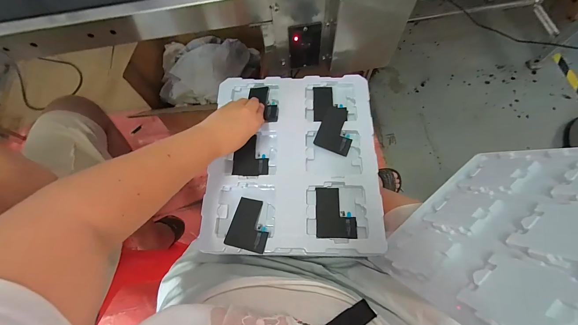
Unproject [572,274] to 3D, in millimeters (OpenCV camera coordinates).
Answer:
(284, 112, 254)

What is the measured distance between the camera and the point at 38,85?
124.8cm

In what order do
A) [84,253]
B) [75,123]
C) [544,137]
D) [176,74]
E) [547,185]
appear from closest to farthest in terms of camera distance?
[84,253], [547,185], [75,123], [176,74], [544,137]

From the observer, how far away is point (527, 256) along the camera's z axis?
29.1cm

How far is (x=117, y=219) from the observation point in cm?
21.7

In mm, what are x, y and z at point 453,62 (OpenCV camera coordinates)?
(778, -473, 1199)

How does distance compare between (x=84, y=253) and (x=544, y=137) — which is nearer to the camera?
(x=84, y=253)

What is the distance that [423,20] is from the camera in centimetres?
124.1

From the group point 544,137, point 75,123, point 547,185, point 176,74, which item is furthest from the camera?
point 544,137

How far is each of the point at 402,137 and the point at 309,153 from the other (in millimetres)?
813

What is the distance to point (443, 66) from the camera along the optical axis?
47.13 inches

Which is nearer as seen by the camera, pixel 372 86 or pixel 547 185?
pixel 547 185

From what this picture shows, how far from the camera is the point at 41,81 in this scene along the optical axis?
125.1cm

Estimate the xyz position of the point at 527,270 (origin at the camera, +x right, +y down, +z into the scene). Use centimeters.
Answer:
(26.1, 11.8, 27.7)

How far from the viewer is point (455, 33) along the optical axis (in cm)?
120.6

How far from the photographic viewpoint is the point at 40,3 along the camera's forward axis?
0.51 metres

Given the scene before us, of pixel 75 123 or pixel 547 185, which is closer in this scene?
pixel 547 185

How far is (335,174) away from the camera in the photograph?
41.6 centimetres

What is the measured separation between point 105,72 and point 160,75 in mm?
639

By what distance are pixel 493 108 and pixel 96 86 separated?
1896 mm

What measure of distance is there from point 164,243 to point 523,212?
85.5 cm

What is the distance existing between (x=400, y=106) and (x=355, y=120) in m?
0.83

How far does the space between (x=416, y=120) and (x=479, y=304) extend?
3.223 ft
